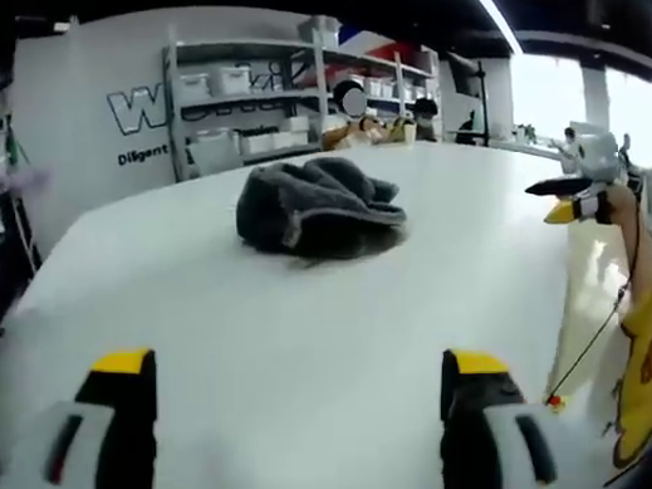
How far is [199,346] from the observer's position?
0.629 ft

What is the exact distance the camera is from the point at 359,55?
106.25 inches

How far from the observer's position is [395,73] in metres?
3.709

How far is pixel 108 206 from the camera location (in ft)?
2.529

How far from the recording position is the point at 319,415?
0.138m

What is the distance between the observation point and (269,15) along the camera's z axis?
2289mm

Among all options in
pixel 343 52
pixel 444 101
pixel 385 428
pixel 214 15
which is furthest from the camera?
pixel 444 101

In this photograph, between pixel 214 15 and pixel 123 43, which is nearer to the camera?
pixel 123 43

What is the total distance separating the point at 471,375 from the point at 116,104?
9.441ft

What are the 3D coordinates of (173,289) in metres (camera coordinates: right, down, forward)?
(-0.176, 0.055, 0.269)

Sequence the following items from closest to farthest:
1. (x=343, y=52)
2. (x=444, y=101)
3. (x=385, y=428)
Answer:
(x=385, y=428)
(x=343, y=52)
(x=444, y=101)

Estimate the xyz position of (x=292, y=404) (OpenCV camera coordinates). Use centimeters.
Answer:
(-2.0, 10.2, 14.6)

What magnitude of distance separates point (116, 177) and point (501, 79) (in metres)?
6.988

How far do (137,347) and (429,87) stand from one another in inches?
223.76

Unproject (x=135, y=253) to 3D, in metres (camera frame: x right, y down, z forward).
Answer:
(-0.325, 0.019, 0.366)

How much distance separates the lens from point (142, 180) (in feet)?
6.820

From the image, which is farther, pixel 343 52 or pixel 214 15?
pixel 343 52

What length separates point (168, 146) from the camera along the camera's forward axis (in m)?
2.157

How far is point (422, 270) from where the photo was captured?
0.904 ft

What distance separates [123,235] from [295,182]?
43.1cm

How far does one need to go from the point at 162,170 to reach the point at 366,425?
2769 millimetres

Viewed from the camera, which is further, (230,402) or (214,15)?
(214,15)

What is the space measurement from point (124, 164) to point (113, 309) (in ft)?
8.218
